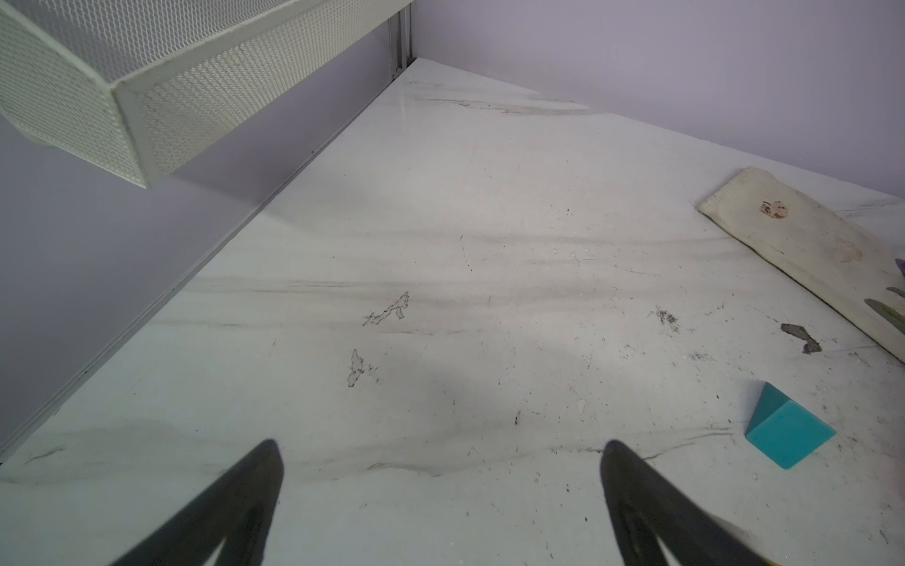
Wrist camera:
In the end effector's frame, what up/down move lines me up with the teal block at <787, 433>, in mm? Shift 108 mm down.
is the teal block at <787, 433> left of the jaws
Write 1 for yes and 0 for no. 0
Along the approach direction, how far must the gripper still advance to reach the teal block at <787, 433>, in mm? Around 94 mm forward.
